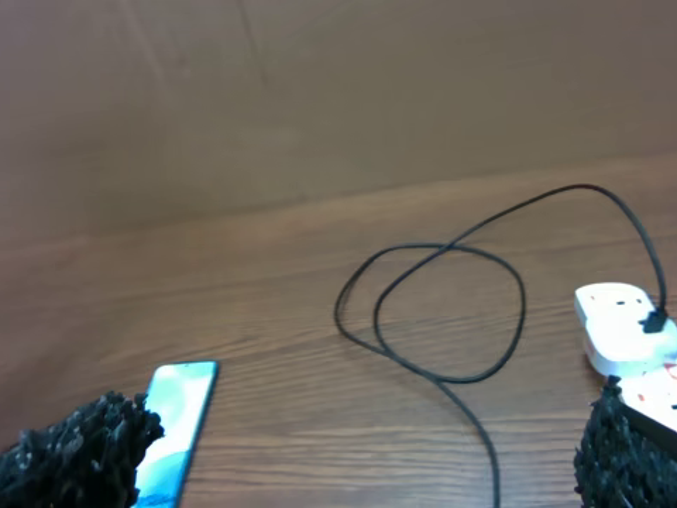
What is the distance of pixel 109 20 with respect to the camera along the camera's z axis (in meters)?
0.57

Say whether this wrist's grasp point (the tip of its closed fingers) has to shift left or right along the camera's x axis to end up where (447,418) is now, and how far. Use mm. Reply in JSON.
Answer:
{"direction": "right", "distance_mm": 94}

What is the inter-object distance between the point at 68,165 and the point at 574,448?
75.9 cm

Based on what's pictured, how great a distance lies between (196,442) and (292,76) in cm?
44.5

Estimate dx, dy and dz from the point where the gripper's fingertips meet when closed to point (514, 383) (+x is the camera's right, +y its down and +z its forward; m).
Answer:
(0.159, 0.087, 0.324)

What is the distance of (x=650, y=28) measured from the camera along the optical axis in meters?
0.52

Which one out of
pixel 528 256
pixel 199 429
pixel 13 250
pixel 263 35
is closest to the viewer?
pixel 199 429

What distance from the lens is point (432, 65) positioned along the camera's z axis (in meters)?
0.57

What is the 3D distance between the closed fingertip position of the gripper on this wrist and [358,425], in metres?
0.36

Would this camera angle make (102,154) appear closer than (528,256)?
No

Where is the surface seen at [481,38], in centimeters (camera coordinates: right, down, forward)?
(17.5, -26.3, 54.6)

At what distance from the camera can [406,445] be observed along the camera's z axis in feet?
1.32

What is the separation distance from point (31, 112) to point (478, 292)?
654 mm

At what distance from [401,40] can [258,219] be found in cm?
33.0

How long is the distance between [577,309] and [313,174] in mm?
410

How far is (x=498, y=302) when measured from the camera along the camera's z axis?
0.49 m

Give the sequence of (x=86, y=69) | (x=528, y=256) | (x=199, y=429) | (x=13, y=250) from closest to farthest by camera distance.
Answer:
(x=199, y=429) → (x=528, y=256) → (x=86, y=69) → (x=13, y=250)

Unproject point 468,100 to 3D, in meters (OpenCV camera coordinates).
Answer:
(0.174, -0.203, 0.597)

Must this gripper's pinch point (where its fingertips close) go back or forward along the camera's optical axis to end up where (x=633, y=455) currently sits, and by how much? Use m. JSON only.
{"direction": "back", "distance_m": 0.019}

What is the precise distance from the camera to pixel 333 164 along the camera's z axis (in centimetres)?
67.7

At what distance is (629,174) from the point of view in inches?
23.38

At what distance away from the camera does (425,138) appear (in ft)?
2.10

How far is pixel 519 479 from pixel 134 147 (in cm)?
64.6

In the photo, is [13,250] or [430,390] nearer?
[430,390]

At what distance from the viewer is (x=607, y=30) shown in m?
0.52

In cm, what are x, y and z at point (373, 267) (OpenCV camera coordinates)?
(4.5, 1.7, 57.8)
